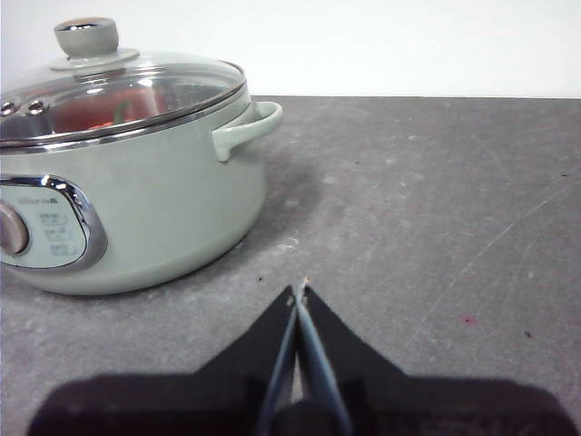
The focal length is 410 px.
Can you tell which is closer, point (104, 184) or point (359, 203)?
point (104, 184)

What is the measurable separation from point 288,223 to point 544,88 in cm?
52.7

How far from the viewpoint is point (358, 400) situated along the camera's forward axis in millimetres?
62

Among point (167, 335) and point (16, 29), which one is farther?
point (16, 29)

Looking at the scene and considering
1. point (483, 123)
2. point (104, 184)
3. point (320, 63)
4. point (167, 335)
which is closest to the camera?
point (104, 184)

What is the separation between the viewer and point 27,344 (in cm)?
29.7

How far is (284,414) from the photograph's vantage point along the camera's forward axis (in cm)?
10.4

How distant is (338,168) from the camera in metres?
0.509

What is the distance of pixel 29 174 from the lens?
0.256 metres

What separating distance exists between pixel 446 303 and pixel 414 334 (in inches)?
1.55

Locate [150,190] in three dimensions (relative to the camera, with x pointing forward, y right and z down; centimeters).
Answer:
(28.0, -10.1, -1.8)

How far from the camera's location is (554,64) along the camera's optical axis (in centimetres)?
64.3

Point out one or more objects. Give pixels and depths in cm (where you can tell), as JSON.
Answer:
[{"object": "pot", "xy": [127, 192], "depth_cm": 27.4}, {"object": "orange-red pumpkin", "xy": [105, 111]}]

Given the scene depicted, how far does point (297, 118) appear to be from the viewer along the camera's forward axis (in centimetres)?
68.8

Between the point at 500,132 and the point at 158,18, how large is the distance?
2.195 ft

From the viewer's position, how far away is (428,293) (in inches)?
12.10

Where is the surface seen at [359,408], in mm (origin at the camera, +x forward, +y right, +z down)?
(62, 9, 29)

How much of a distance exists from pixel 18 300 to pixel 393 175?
38.8cm
